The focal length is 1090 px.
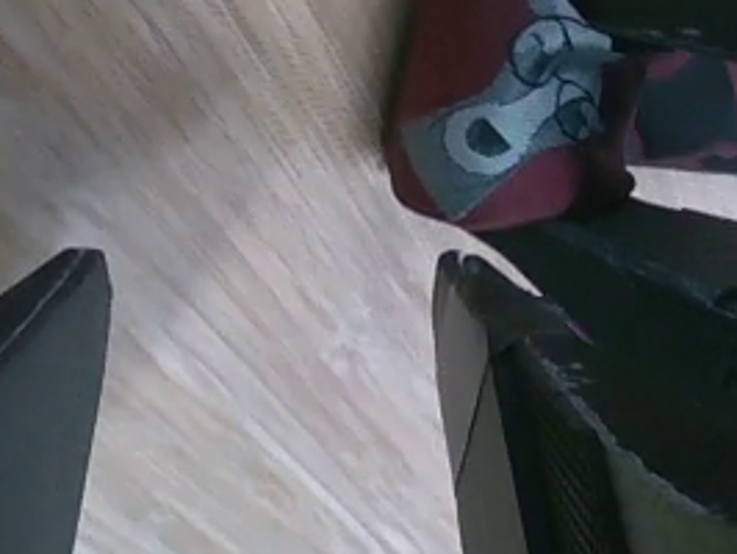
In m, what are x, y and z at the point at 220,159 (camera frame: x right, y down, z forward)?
(-0.024, -0.019, 0.171)

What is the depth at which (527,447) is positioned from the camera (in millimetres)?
103

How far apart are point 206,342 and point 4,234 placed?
49 millimetres

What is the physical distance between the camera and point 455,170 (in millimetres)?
177

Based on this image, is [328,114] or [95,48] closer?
[95,48]

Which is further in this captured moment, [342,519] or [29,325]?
[342,519]

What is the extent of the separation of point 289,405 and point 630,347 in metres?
0.067

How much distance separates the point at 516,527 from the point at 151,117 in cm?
8.2

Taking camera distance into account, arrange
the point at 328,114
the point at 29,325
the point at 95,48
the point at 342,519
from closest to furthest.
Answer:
the point at 29,325 < the point at 95,48 < the point at 328,114 < the point at 342,519

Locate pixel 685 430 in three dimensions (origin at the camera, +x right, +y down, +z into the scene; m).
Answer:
(0.025, 0.012, 0.091)

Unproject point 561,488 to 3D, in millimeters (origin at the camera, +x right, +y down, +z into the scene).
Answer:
(15, 17, 91)

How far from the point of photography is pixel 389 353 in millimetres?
232

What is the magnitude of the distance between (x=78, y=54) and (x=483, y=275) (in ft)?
0.202

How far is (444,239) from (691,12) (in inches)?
3.22

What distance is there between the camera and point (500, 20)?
0.557 ft

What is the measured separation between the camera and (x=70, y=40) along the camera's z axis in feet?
0.462

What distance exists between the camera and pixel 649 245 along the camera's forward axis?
183 millimetres

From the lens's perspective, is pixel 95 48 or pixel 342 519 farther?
pixel 342 519

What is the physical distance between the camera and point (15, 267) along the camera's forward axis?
0.150 m

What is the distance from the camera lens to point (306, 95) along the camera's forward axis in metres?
0.180

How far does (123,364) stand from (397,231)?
0.217 ft

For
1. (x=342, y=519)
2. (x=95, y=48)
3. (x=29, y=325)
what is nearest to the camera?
(x=29, y=325)

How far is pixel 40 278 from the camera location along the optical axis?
0.124m
